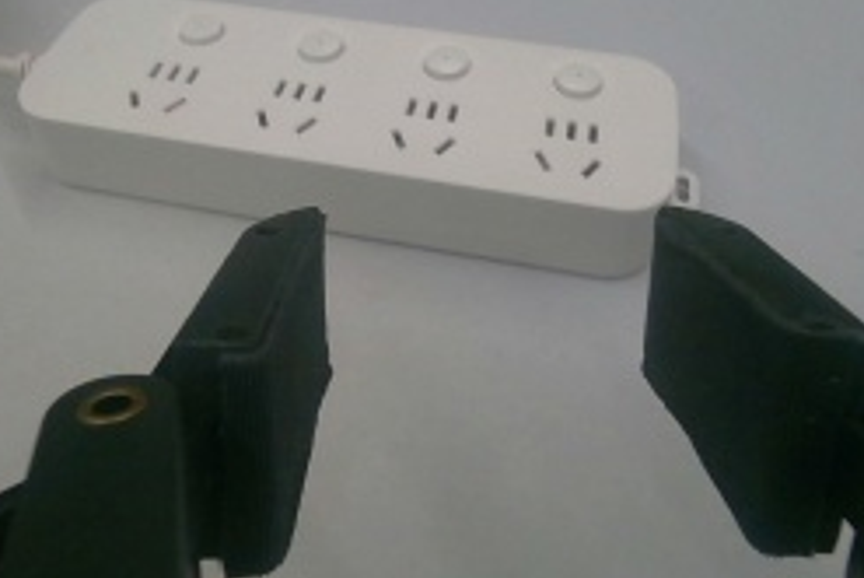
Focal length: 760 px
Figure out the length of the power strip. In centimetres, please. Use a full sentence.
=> The true length of the power strip, not its pixel size, is 20.3 centimeters.
